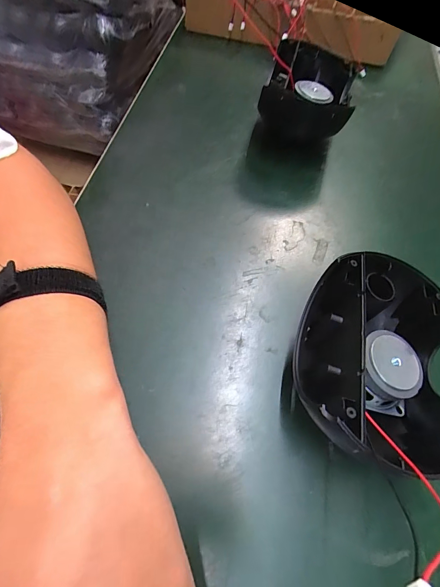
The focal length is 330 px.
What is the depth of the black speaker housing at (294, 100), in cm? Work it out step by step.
Opposite edges: (323, 48), (288, 141)
True span ≈ 10.7 cm
Span in pixels = √((323 - 288)² + (141 - 48)²) = 99 px
Distance = focal length · true span / span in pixels = 330 · 10.7 / 99 = 35.7 cm
